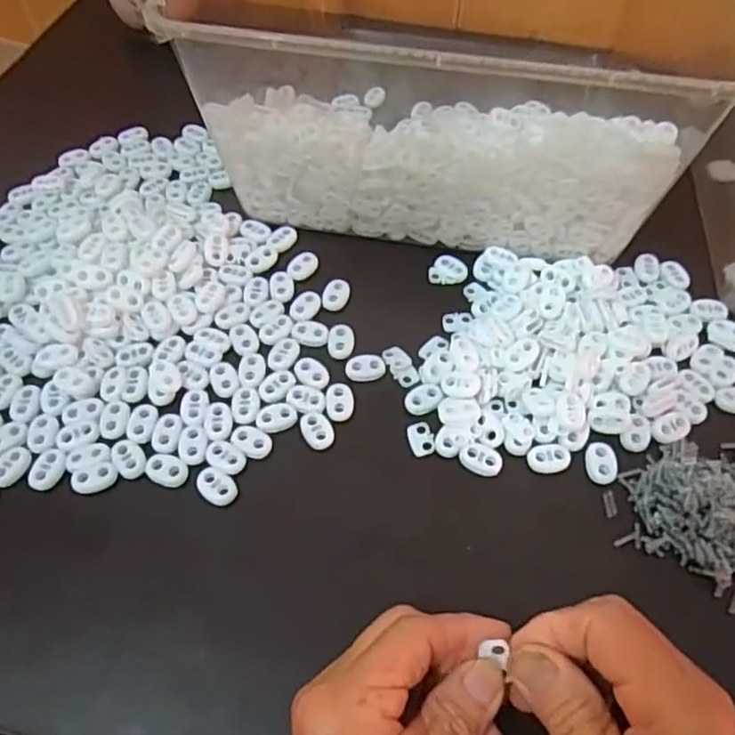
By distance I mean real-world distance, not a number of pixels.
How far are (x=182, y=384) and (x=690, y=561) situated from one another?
0.28m

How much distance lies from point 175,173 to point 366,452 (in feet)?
0.86

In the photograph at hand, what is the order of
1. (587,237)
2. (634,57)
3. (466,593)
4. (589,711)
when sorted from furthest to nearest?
(634,57), (587,237), (466,593), (589,711)

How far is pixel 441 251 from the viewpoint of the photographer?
1.375 ft

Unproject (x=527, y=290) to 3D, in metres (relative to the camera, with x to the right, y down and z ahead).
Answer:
(0.098, -0.047, 0.384)

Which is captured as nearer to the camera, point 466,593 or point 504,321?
point 466,593

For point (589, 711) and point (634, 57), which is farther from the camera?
point (634, 57)

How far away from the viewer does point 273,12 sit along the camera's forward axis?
0.58 metres

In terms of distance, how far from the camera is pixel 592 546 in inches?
12.41

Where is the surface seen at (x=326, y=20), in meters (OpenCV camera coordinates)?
(-0.037, -0.310, 0.561)

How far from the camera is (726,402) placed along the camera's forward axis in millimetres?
353

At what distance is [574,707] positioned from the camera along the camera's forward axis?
0.735 feet

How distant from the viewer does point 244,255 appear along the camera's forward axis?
1.340 ft

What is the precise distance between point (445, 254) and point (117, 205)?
0.739 ft

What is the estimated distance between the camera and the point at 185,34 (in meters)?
0.31

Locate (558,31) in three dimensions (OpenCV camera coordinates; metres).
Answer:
(0.171, -0.300, 0.562)

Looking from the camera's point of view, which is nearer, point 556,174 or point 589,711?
point 589,711

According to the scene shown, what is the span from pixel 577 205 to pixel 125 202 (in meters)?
0.29

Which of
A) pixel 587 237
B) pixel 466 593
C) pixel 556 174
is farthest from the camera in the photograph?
pixel 587 237

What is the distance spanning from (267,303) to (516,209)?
0.16 m

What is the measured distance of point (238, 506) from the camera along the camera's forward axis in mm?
325

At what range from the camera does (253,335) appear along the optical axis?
37.6 centimetres

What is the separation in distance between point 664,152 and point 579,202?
49 mm
